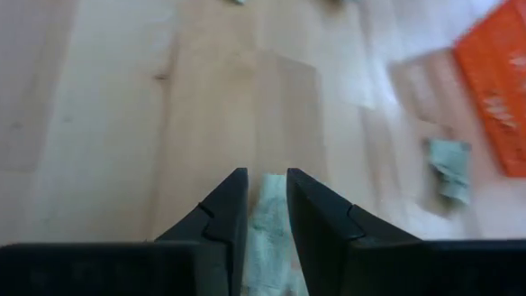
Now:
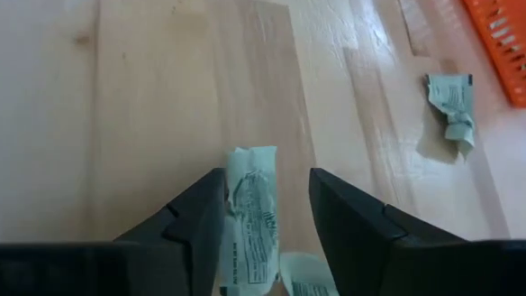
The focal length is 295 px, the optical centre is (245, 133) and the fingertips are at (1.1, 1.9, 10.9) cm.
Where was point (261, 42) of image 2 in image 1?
[294, 95]
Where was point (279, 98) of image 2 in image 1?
[304, 141]
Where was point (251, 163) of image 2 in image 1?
[277, 186]
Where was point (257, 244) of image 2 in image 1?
[274, 255]
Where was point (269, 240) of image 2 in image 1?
[283, 254]
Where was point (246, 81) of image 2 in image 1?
[279, 124]
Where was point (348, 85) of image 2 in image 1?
[361, 138]
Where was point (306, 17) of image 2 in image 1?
[331, 77]
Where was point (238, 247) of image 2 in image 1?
[259, 256]
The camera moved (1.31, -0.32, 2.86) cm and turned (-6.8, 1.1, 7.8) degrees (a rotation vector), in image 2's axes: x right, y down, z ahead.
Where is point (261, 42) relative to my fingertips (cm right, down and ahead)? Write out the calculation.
In image 1: (294, 95)
Lens distortion: small
With the camera's turn undone = (294, 95) rotated by (6.8, -1.1, -7.8) degrees = (281, 53)
Disparity in x = 281 - 261 = 20 px
Pixels from centre = 281 - 245 = 36 px
Depth = (focal length * move right - pixels from centre * move ahead) / disparity = (295 * 1.31 - 36 * 2.86) / 20 = (386.45 - 102.96) / 20 = 283.49 / 20 = 14.2 cm
Right of the camera = (x - centre x) * depth / focal length = (261 - 245) * 14.2 / 295 = 0.8 cm
Down from the camera = (y - centre y) * depth / focal length = (42 - 133) * 14.2 / 295 = -4.4 cm
From the fingertips = (right, down, depth) - fingertips = (0.8, -4.4, 14.2) - (1.1, 1.9, 10.9) = (-0.3, -6.3, 3.3) cm
Between the fingers? no
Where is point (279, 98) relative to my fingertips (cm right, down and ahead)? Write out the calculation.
In image 1: (304, 141)
Lens distortion: small
With the camera's turn undone = (304, 141) rotated by (6.8, -1.1, -7.8) degrees = (297, 98)
Disparity in x = 297 - 279 = 18 px
Pixels from centre = 297 - 245 = 52 px
Depth = (focal length * move right - pixels from centre * move ahead) / disparity = (295 * 1.31 - 52 * 2.86) / 18 = (386.45 - 148.72) / 18 = 237.73 / 18 = 13.2 cm
Right of the camera = (x - centre x) * depth / focal length = (279 - 245) * 13.2 / 295 = 1.5 cm
Down from the camera = (y - centre y) * depth / focal length = (98 - 133) * 13.2 / 295 = -1.6 cm
From the fingertips = (right, down, depth) - fingertips = (1.5, -1.6, 13.2) - (1.1, 1.9, 10.9) = (0.4, -3.5, 2.3) cm
Between the fingers? no
